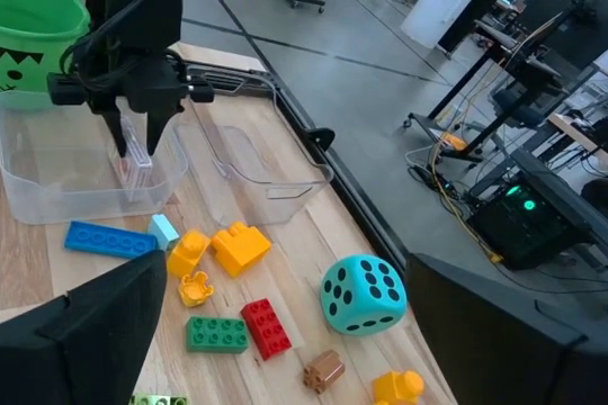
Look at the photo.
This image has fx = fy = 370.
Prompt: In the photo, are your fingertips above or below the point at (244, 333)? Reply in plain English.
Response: The fingertips appear above the point at (244, 333) in the photo.

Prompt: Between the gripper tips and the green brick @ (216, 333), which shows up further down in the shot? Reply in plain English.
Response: The green brick @ (216, 333) is further down in the shot.

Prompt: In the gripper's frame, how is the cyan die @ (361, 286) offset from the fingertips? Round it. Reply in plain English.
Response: The hand-frame displacement from the fingertips to the cyan die @ (361, 286) is 12 cm to the right, 20 cm down and 29 cm forward.

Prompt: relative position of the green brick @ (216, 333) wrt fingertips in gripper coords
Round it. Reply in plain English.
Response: Move the gripper 5 cm to the left, 21 cm down and 22 cm forward.

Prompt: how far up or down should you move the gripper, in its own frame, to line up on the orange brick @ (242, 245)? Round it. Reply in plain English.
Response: The gripper's vertical error to the orange brick @ (242, 245), expressed in its own frame, is 16 cm down.

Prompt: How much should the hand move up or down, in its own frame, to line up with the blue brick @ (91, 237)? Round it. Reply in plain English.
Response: The up/down move of the end effector in its own frame that lines it up with the blue brick @ (91, 237) is 13 cm down.

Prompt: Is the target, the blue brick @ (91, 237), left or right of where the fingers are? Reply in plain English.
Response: Easy: left.

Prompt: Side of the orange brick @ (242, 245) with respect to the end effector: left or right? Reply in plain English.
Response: Left, that's it.

